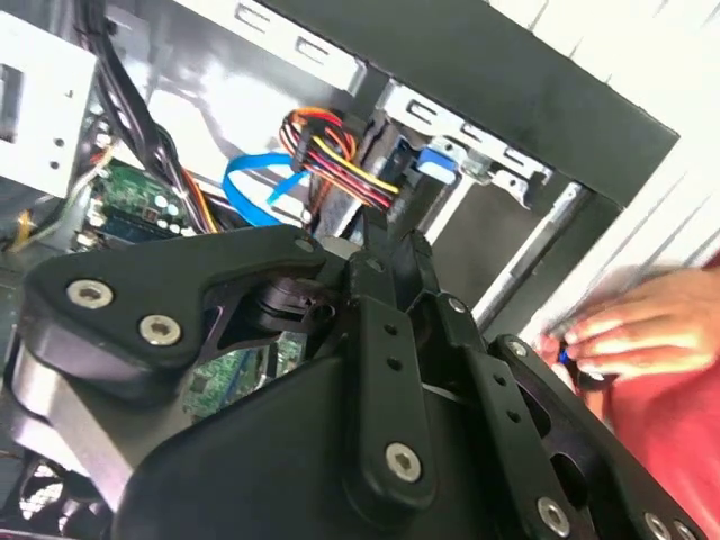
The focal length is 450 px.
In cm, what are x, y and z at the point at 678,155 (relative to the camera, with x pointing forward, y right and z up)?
(38.1, 27.7, 9.7)

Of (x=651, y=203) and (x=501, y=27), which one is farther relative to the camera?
(x=651, y=203)

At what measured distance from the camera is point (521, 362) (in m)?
0.113

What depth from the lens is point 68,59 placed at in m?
0.158

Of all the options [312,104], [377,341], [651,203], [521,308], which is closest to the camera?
[377,341]

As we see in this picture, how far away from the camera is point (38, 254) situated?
1.145ft

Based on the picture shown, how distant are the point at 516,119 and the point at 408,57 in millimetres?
49

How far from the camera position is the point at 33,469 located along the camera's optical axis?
0.350 meters

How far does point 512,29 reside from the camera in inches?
6.17

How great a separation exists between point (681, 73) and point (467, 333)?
365mm

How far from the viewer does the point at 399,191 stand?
0.199m

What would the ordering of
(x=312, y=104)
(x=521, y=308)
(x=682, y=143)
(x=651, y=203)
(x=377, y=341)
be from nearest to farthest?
1. (x=377, y=341)
2. (x=521, y=308)
3. (x=312, y=104)
4. (x=682, y=143)
5. (x=651, y=203)

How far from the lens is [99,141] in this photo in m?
0.281

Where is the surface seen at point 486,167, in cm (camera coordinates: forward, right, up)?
(20.2, 5.8, 4.6)

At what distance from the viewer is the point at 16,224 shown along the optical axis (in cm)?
34.2

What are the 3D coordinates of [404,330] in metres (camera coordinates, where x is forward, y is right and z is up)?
(0.093, 0.010, -0.013)

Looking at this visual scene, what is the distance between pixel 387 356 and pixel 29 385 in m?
0.058

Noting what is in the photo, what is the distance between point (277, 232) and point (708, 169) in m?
0.439

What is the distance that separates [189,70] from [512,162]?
23.8 cm

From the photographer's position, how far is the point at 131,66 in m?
0.251

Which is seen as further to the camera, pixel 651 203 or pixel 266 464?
pixel 651 203

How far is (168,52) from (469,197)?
213 millimetres

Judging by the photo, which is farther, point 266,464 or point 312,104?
point 312,104
